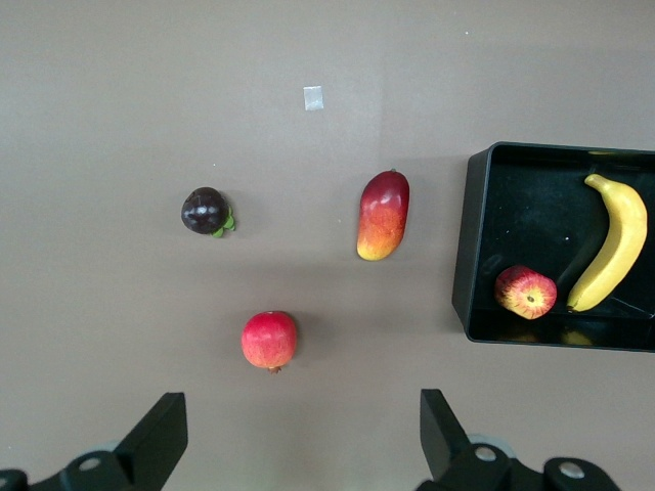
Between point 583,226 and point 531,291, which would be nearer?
point 531,291

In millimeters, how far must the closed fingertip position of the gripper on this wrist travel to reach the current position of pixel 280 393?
483

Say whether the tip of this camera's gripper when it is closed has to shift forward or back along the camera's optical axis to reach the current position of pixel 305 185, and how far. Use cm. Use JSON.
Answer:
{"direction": "forward", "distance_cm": 38.6}

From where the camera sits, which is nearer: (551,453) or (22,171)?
(22,171)

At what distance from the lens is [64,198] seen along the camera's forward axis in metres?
0.561

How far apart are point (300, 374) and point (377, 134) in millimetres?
372

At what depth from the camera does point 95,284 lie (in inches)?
23.08

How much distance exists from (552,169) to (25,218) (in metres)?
0.748

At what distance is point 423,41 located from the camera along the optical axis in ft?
1.676

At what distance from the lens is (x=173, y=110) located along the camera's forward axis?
0.534 metres

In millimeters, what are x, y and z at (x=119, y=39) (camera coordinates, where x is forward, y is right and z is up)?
(517, -278, 277)

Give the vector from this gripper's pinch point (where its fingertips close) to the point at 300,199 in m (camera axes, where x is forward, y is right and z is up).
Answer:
(0.390, -0.032, 0.132)

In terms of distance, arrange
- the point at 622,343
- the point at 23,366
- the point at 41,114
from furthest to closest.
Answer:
the point at 23,366 → the point at 41,114 → the point at 622,343

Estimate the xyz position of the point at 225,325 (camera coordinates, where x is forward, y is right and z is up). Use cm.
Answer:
(59.4, -15.7, -11.4)

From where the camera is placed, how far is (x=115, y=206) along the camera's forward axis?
0.562 m

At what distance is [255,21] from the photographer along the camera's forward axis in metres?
0.510

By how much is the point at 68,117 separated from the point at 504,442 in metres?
0.804

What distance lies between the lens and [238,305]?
1.927ft

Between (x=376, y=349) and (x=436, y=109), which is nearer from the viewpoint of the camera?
(x=436, y=109)

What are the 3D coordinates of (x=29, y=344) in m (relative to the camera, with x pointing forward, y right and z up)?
(0.607, -0.466, -0.146)

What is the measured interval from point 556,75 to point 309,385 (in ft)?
1.823

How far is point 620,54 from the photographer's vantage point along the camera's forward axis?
20.05 inches

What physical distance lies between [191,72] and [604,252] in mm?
614

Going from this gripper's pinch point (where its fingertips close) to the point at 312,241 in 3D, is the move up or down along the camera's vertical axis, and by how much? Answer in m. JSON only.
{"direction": "up", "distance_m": 0.074}

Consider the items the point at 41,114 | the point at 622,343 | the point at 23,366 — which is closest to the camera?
the point at 622,343

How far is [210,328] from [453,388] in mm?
382

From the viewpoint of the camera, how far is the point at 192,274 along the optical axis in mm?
580
